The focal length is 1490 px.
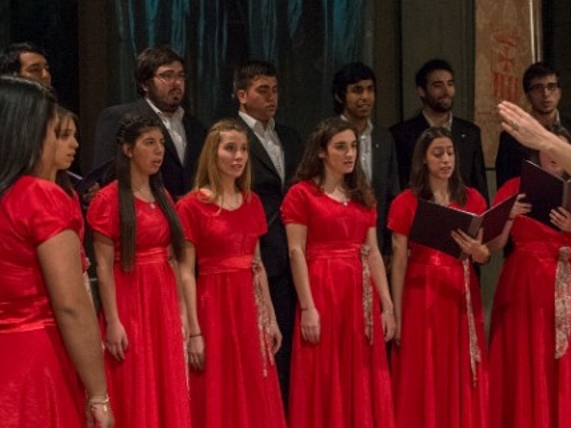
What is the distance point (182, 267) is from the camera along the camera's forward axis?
558 centimetres

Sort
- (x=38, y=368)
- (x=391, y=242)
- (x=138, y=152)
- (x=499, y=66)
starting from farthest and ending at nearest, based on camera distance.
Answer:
1. (x=499, y=66)
2. (x=391, y=242)
3. (x=138, y=152)
4. (x=38, y=368)

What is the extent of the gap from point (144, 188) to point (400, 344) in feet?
4.65

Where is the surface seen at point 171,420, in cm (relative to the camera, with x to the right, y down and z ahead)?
(-41, 75, 539)

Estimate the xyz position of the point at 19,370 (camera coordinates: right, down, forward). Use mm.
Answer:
(-568, 333, 3190)

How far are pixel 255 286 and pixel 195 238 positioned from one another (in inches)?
12.0

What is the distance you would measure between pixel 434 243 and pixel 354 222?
13.2 inches

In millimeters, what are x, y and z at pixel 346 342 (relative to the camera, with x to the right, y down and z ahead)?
(244, 515, 5993)

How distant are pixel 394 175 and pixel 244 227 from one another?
98 centimetres

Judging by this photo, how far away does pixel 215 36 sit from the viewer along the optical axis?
28.8 ft

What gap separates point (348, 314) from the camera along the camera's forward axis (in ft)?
19.7

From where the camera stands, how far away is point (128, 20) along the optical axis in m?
8.93

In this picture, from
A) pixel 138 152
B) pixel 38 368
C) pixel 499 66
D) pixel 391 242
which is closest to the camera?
pixel 38 368

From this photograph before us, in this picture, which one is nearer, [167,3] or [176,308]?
[176,308]

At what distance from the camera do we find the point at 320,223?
5998 mm

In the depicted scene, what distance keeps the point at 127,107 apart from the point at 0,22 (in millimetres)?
4716

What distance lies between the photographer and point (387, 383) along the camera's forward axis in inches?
237

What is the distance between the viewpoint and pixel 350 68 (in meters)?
6.53

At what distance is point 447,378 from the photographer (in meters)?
6.18

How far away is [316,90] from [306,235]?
8.31 ft

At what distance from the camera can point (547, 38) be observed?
8.05m

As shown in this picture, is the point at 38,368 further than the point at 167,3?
No

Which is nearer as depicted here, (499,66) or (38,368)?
(38,368)
